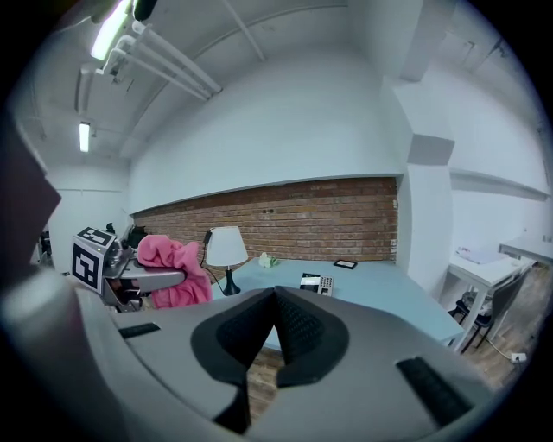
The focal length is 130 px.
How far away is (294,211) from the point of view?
1069 mm

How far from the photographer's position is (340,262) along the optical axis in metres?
0.916

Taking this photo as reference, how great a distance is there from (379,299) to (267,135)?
130.8 centimetres

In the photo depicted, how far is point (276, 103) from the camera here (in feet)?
2.978

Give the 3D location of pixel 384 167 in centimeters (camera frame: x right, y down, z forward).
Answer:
(73.0, -35.3, 69.9)

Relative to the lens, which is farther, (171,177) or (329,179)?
(171,177)

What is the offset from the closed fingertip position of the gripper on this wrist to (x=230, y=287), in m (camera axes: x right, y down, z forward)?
(-0.237, 0.302, 0.509)

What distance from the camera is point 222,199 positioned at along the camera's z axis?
1.319 meters

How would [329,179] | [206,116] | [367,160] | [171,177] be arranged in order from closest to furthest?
[367,160]
[329,179]
[206,116]
[171,177]

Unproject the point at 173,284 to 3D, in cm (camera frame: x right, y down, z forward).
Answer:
(-15.8, 9.8, 15.6)

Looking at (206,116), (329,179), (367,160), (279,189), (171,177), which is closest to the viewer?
(367,160)

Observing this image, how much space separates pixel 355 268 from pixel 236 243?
800mm

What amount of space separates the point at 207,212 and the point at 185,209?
1.597 feet

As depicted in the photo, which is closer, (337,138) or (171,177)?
(337,138)

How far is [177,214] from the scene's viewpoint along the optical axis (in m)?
1.657

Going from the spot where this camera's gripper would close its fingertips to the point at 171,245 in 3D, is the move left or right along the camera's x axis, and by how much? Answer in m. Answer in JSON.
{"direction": "left", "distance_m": 0.171}

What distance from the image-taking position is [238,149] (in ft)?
3.493

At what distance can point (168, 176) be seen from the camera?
1500mm

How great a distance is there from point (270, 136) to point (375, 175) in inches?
33.44

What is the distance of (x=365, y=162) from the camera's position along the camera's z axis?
74.4 centimetres

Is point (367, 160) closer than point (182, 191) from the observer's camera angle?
Yes

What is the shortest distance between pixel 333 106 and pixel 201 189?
4.675 ft

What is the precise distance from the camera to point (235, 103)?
1045 millimetres

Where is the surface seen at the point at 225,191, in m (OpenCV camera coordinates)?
(-0.484, -0.274, 1.176)

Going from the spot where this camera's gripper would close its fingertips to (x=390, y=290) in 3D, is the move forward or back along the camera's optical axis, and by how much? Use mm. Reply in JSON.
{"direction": "forward", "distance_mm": 399}

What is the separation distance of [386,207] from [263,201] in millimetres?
1017

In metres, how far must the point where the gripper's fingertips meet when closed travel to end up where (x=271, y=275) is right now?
0.784
